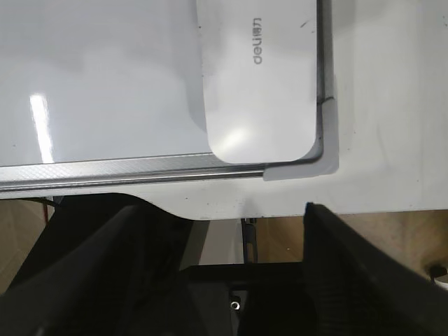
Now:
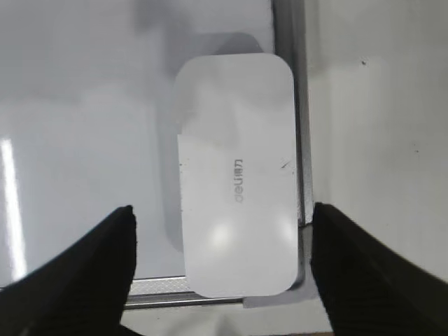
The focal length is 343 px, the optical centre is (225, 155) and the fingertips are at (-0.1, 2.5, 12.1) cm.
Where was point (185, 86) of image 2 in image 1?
out of view
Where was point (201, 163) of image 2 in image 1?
[220, 23]
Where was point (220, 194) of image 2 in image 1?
[238, 55]
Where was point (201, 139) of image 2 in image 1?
out of view
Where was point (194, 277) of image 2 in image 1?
[217, 141]
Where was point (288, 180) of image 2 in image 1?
[307, 40]
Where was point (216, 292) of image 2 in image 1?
[237, 157]
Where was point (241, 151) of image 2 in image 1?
[260, 9]
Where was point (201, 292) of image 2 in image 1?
[224, 156]
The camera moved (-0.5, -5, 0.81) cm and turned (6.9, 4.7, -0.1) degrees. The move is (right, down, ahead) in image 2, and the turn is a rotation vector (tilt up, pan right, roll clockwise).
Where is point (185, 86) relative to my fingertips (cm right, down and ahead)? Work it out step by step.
Same point in image 1: out of view, so can't triangulate
Depth by eye ~ 17.9 cm
Right of the camera = (x - centre x) * depth / focal length = (185 - 225) * 17.9 / 343 = -2.1 cm
Down from the camera = (y - centre y) * depth / focal length = (86 - 155) * 17.9 / 343 = -3.6 cm
Offset = (right, down, depth) - fingertips = (-2.1, -3.6, 17.9) - (-0.1, 2.5, 12.1) = (-2.0, -6.1, 5.8) cm
Between the fingers? no
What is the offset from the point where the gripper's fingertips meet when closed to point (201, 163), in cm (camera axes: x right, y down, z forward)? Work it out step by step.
Same point in image 1: (220, 23)
Lens distortion: small
With the camera's turn undone = (220, 23) rotated by (-6.9, -4.7, 0.1) degrees = (193, 68)
Shift in y = 68 - 163 = -95 px
Pixels from centre = 68 - 155 = -87 px
Depth = (focal length * move down - pixels from centre * move ahead) / shift = (343 * (-5) - (-87) * 0.81) / (-95) = (-1715 - (-70.47)) / (-95) = -1644.53 / (-95) = 17.3 cm
Right of the camera = (x - centre x) * depth / focal length = (201 - 225) * 17.3 / 343 = -1.2 cm
Down from the camera = (y - centre y) * depth / focal length = (163 - 155) * 17.3 / 343 = 0.4 cm
Offset = (right, down, depth) - fingertips = (-1.2, 0.4, 17.3) - (-0.1, 2.5, 12.1) = (-1.1, -2.1, 5.2) cm
Between the fingers? no
